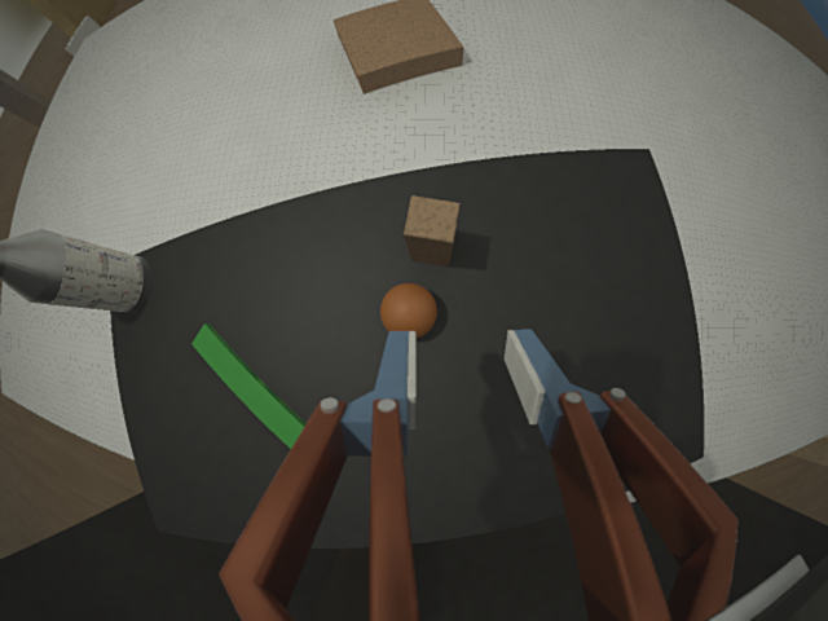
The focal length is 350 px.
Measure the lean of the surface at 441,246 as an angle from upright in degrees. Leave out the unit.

1

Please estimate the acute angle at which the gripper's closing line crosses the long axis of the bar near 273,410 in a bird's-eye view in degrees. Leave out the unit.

40

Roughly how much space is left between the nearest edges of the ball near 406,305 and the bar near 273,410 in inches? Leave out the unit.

4

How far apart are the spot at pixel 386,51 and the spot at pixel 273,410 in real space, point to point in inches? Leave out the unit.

13

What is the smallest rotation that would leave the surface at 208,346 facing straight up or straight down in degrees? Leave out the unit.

0

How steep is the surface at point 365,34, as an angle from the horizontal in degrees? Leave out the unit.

0

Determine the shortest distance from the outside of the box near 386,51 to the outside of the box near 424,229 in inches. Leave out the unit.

6

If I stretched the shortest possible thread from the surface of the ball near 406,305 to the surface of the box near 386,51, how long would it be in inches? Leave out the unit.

8

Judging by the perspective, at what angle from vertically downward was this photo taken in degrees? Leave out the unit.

5

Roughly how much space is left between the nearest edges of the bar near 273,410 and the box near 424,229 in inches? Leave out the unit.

6

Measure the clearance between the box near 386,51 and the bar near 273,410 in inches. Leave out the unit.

10

